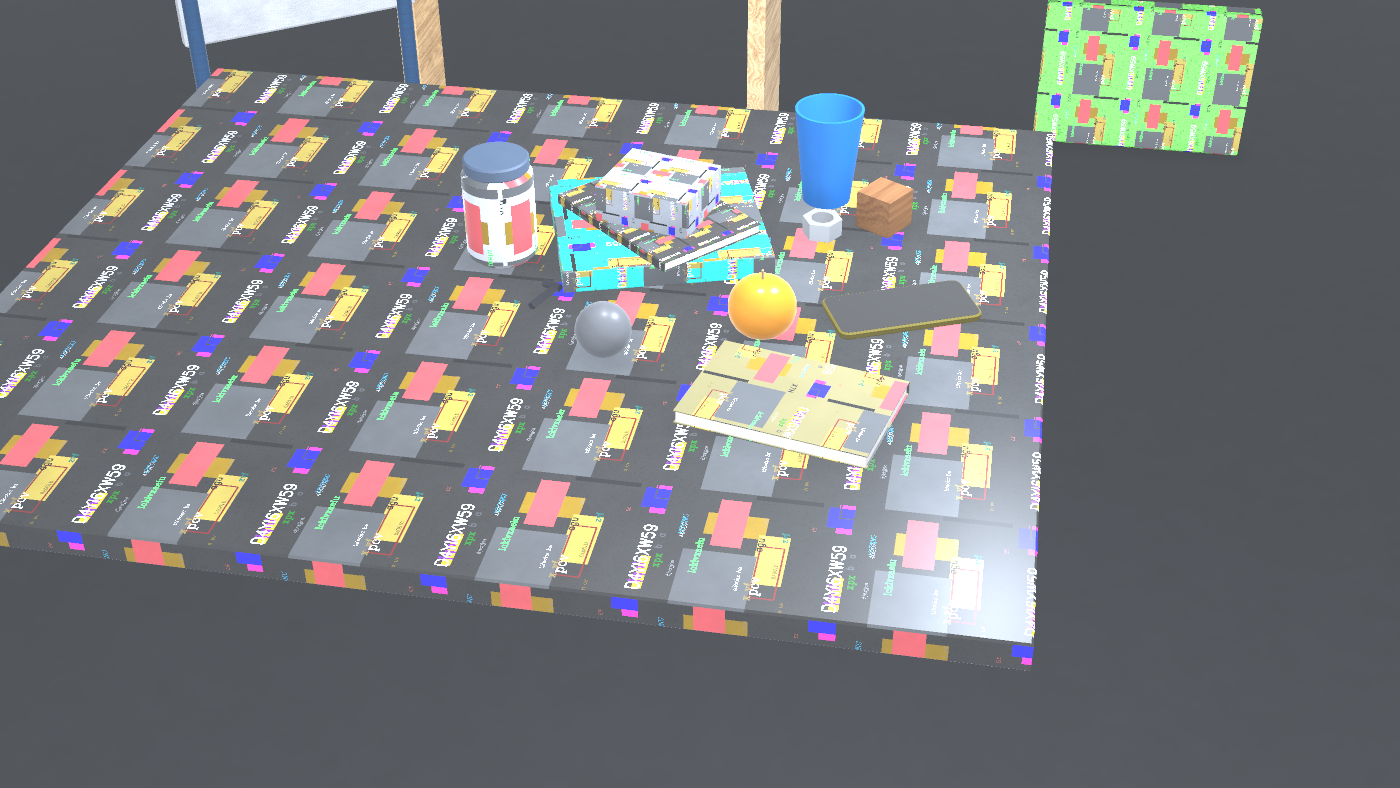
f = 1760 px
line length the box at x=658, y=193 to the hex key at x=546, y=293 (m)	0.16
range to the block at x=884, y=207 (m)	1.93
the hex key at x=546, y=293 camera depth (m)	1.84
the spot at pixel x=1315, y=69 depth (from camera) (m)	4.52
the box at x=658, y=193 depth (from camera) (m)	1.87
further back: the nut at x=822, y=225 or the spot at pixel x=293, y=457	nut at x=822, y=225
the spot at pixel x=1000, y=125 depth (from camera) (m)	4.26
